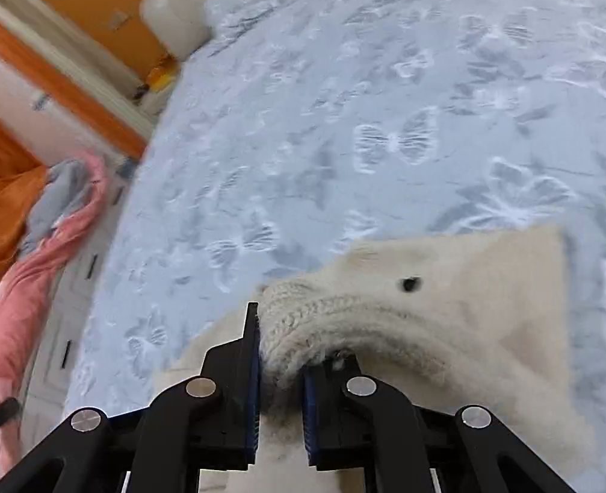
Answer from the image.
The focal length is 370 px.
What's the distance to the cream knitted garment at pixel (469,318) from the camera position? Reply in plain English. Looks like 267mm.
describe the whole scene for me A black two-jaw gripper is holding a fold of cream knitted fabric over a pale blue-grey surface patterned with butterflies. On the left, pink, grey and orange cloths hang near white drawers with dark handles. The background at the top left is blurry, with orange and white areas.
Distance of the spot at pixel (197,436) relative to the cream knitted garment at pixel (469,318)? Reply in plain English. Roughly 250mm in a straight line.
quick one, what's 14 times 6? 14 times 6 is 84.
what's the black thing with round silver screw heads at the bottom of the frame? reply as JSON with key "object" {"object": "two-jaw gripper"}
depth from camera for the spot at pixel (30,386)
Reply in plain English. Estimated at 1142mm.
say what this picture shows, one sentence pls A gripper pinches a piece of cream knitwear lying on a butterfly-patterned cover, with some colourful cloths off to the left.
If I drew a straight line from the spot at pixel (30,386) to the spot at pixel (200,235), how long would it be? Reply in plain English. 1192mm
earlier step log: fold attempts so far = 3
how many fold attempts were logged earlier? 3 fold attempts were logged.
